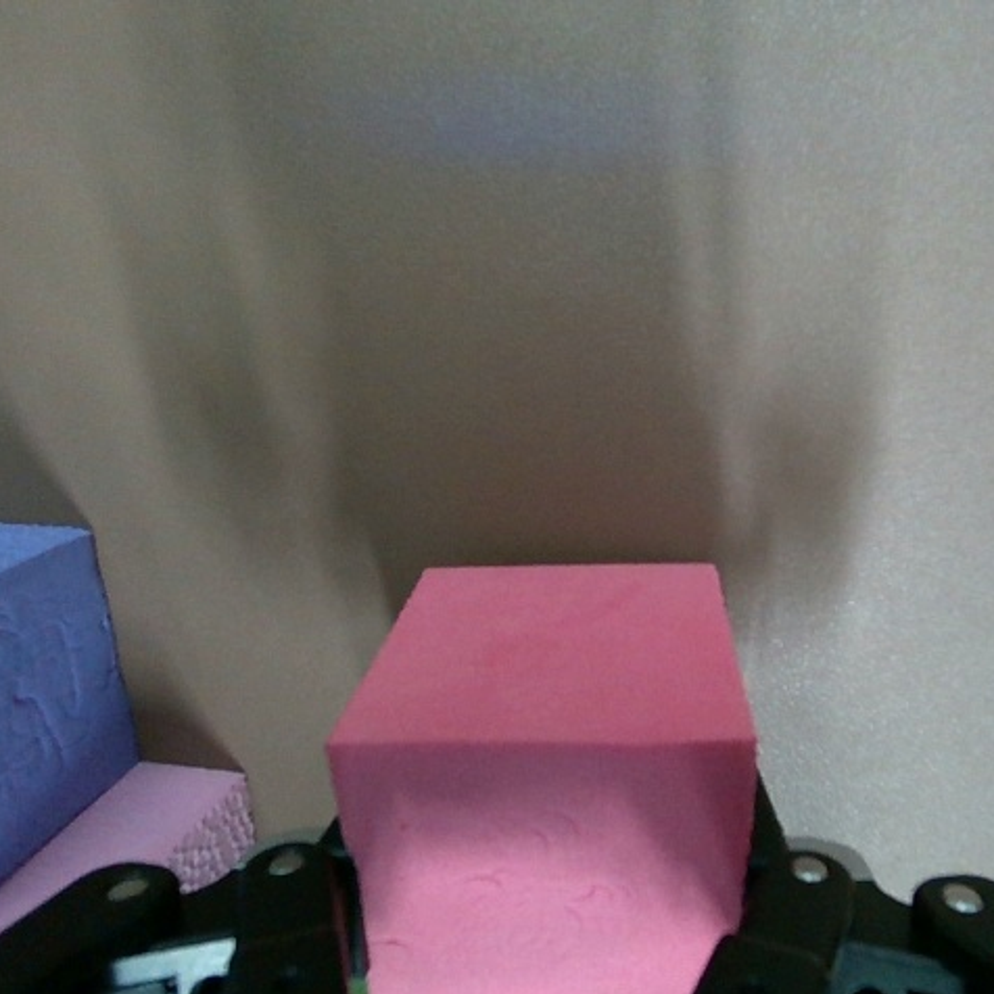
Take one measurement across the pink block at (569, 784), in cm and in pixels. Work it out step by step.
Actual size ≈ 5.8 cm
Edges: (335, 784), (752, 784)
Apparent size = 752 − 335 = 417 px
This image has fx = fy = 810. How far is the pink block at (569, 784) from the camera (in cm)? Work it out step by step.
Distance from the camera = focal length × actual size ÷ apparent size = 810 × 5.8 ÷ 417 = 11.3 cm
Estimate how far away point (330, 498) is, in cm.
17.1
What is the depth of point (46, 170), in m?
0.155
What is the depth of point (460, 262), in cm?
15.3
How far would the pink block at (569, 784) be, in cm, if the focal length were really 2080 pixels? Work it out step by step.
Distance from the camera = focal length × actual size ÷ apparent size = 2080 × 5.8 ÷ 417 = 28.9 cm
